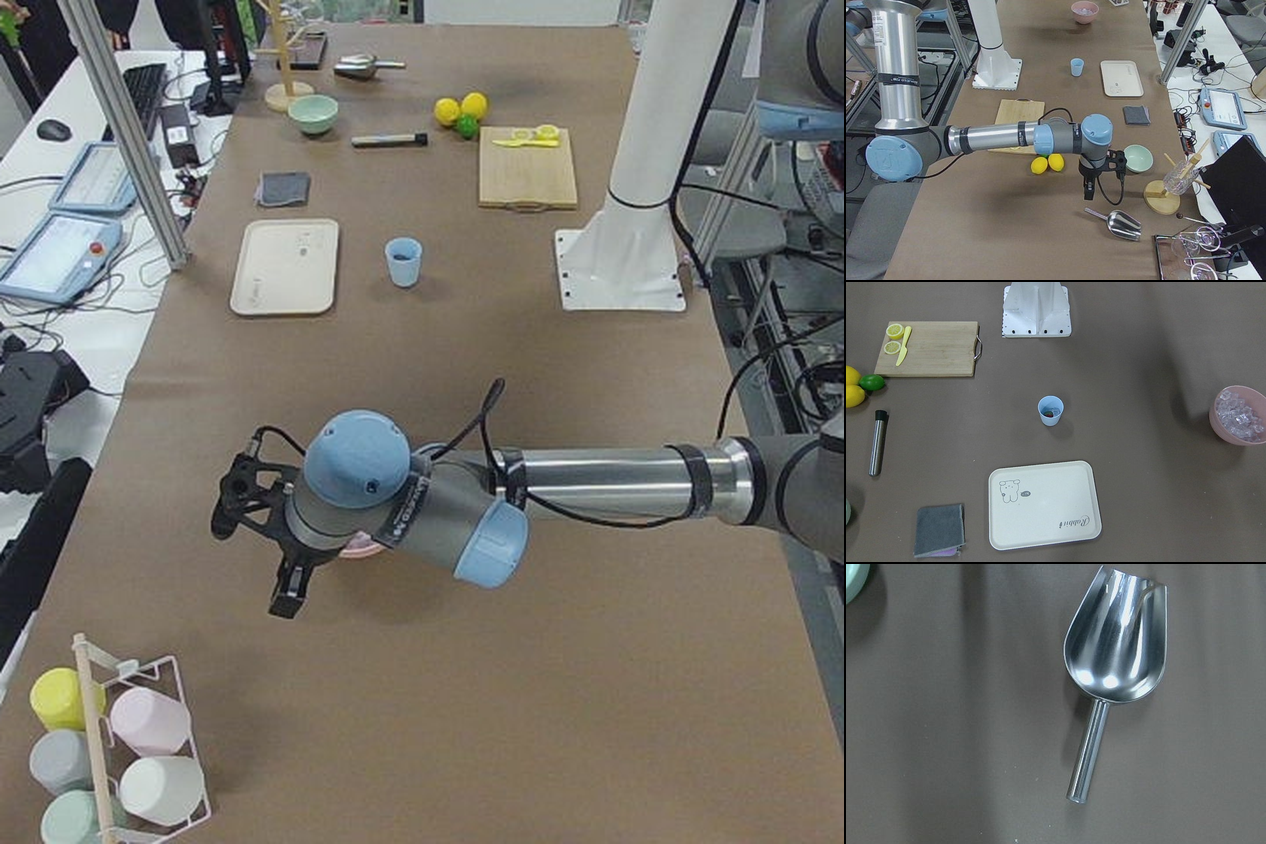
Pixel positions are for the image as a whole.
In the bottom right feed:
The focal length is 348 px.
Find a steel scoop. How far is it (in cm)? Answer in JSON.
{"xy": [1115, 655], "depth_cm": 34.7}
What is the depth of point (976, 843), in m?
0.36
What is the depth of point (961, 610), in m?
0.36
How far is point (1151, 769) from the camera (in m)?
0.37
